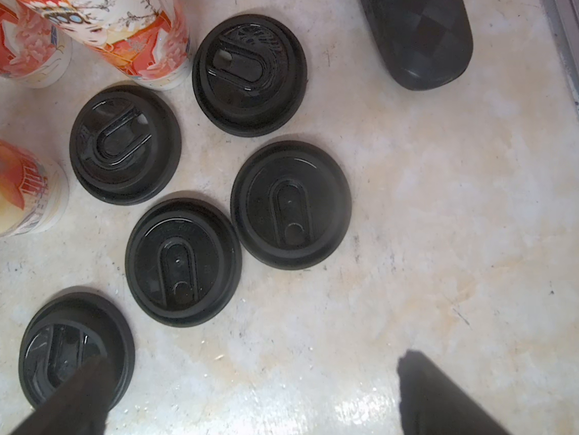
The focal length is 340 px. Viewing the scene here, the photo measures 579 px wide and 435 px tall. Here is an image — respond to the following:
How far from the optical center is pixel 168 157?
0.257 m

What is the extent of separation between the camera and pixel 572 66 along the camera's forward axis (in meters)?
0.277

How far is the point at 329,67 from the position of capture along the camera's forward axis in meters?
0.269

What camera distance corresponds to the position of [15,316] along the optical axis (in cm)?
26.0

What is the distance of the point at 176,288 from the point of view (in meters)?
0.249

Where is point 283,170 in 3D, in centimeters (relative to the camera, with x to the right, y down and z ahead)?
(-0.5, -3.3, 25.3)

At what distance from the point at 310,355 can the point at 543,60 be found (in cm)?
26.9

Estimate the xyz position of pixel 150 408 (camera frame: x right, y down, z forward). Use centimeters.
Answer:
(-10.7, 13.4, 26.2)

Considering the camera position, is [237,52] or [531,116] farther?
[531,116]

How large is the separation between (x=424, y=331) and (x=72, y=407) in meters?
0.242

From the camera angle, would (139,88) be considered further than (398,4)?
Yes

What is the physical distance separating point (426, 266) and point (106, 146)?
255 mm

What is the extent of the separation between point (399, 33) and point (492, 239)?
152 millimetres

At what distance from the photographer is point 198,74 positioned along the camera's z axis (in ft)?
0.831

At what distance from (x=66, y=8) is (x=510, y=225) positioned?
304 mm

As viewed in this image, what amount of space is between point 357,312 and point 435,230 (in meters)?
0.080

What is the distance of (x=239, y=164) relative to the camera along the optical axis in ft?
0.876

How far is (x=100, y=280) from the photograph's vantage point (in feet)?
0.863

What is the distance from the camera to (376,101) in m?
0.269

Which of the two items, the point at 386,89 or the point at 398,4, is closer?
the point at 398,4

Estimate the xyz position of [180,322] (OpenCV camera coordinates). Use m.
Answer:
(-0.081, 0.071, 0.252)
